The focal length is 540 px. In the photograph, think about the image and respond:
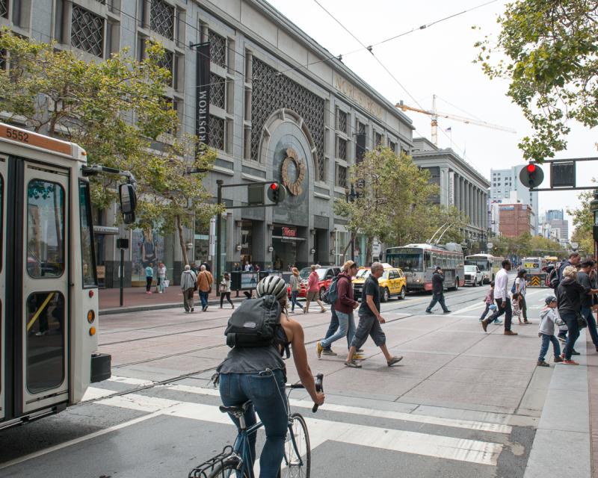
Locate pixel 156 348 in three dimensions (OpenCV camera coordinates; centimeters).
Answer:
(-300, 231, 1139)

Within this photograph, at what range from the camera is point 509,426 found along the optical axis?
6.18m

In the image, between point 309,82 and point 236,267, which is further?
point 309,82

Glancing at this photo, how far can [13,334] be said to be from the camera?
481cm

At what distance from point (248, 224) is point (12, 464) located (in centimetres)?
3799

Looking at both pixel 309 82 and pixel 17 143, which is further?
pixel 309 82

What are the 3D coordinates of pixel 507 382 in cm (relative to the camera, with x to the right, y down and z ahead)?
(327, 226, 848)

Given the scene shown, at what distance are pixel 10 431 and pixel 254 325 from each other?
418cm

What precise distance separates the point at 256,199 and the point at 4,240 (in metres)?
31.5

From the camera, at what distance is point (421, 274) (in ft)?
106

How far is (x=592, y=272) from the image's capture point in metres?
13.3

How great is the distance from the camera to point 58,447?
5336mm

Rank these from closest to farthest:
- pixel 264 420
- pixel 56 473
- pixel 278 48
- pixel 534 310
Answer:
pixel 264 420, pixel 56 473, pixel 534 310, pixel 278 48

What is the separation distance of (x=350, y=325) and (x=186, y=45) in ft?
93.7

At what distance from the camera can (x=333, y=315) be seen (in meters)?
10.4

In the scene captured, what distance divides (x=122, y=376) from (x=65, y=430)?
8.74 ft

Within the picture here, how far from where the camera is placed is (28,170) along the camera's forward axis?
17.0 ft

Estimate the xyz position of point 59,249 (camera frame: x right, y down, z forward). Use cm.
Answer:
(-243, 10, 548)

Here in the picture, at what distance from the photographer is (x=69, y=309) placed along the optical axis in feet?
18.2

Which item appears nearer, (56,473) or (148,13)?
(56,473)

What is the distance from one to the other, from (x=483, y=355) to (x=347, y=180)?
42.2 m

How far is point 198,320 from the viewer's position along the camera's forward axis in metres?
17.2

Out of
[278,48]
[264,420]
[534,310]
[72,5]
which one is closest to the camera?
[264,420]
